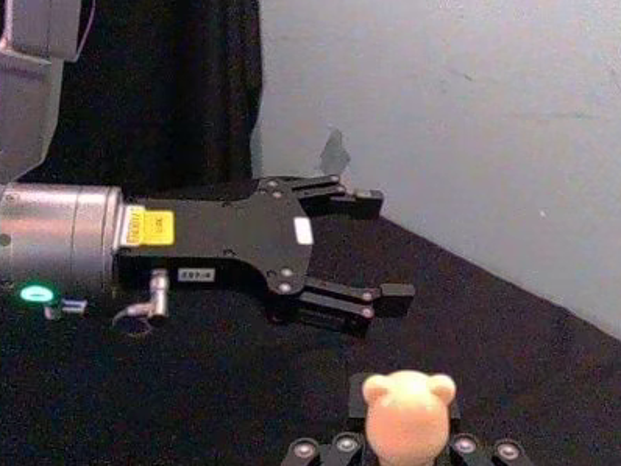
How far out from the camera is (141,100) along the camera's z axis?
93.0cm

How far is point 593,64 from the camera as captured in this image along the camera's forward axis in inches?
18.16

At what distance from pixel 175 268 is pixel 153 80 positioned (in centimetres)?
68.2

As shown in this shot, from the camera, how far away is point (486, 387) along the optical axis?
42.7 centimetres

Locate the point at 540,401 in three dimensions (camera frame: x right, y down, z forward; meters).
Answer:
(0.157, 0.115, 0.411)

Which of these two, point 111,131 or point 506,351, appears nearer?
point 506,351

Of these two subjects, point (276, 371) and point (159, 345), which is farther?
point (159, 345)

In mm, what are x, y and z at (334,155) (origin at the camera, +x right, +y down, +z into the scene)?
(33, -103, 809)

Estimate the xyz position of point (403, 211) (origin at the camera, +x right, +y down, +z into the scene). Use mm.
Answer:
(108, -26, 706)

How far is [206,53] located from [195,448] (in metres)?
0.663

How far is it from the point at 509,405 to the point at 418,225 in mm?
308

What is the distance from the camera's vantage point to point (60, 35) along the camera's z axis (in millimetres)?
222

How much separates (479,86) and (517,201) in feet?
0.381

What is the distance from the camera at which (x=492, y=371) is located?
445 millimetres

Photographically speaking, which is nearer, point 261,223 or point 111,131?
point 261,223

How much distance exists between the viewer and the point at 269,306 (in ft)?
1.025

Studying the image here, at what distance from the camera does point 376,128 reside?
721 mm

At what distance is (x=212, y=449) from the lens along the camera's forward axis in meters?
0.373

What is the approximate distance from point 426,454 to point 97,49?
874 millimetres

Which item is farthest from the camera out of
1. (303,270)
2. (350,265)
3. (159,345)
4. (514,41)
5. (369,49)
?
(369,49)

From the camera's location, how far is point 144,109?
93.7cm

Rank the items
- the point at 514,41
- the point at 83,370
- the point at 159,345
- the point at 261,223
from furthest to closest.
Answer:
the point at 514,41 > the point at 159,345 > the point at 83,370 > the point at 261,223

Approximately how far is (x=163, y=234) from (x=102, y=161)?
0.669 m
